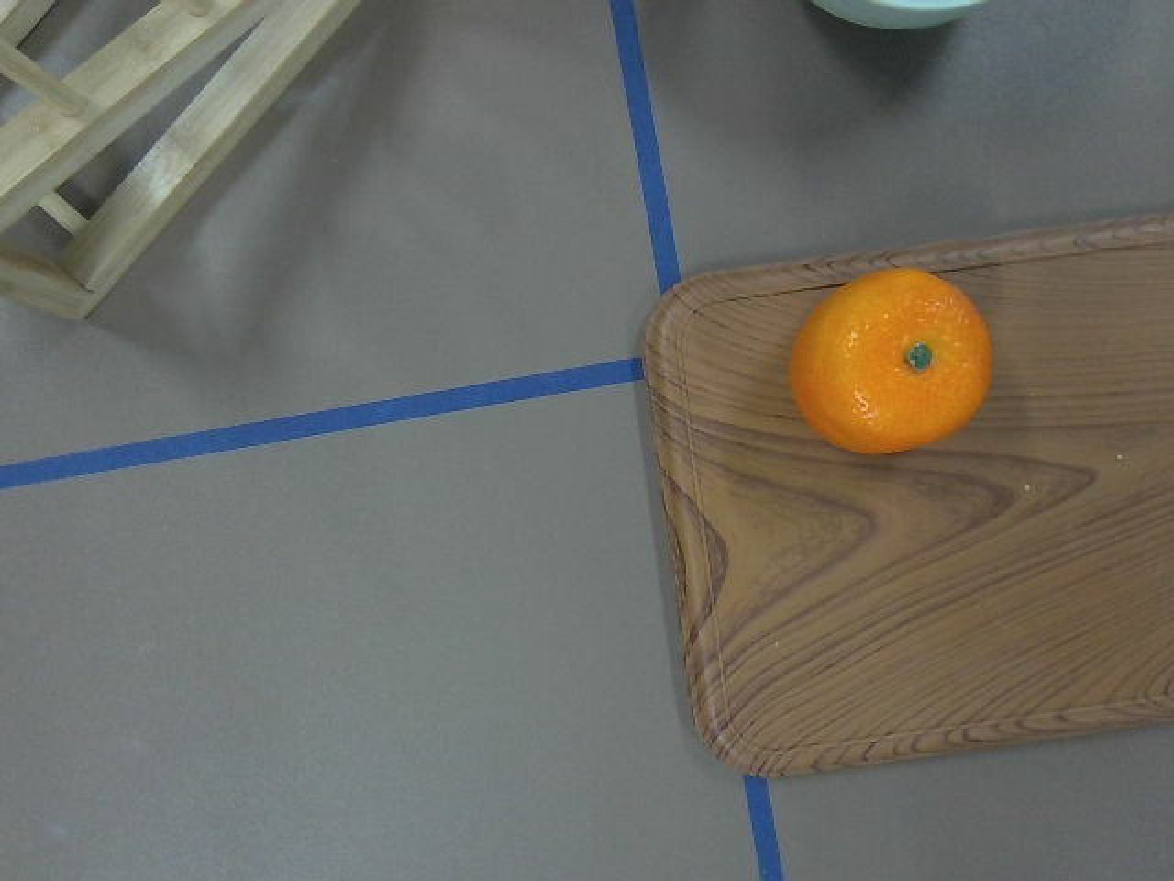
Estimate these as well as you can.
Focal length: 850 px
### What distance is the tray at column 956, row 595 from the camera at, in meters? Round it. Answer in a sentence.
The z-distance from the camera to the tray at column 956, row 595 is 0.36 m.

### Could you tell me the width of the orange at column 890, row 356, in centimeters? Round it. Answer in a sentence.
To fit around the orange at column 890, row 356, the fingers should spread 7 cm.

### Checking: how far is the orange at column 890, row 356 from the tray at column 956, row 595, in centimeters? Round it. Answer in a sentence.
The estimated distance from the tray at column 956, row 595 to the orange at column 890, row 356 is 12 cm.

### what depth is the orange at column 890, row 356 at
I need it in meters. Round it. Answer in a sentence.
In this image, the depth of the orange at column 890, row 356 is roughly 0.31 m.

